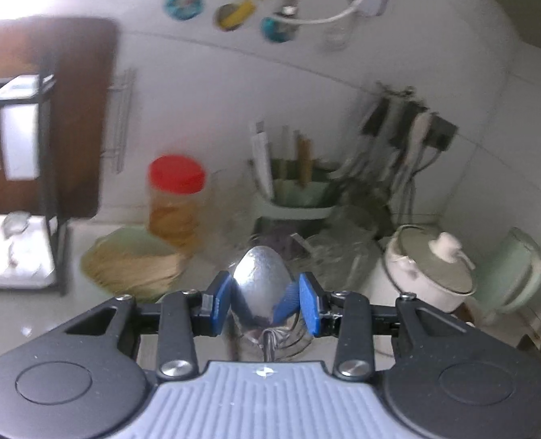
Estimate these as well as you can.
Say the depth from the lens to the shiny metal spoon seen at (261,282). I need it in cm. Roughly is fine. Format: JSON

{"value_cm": 14}

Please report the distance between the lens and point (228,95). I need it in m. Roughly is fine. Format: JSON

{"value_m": 0.47}

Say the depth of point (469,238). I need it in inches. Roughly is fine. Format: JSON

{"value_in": 36}

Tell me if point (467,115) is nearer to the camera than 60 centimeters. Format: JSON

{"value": false}

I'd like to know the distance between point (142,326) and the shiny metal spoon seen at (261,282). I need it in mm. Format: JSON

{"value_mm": 61}

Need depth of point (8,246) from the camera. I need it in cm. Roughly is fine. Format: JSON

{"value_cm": 33}

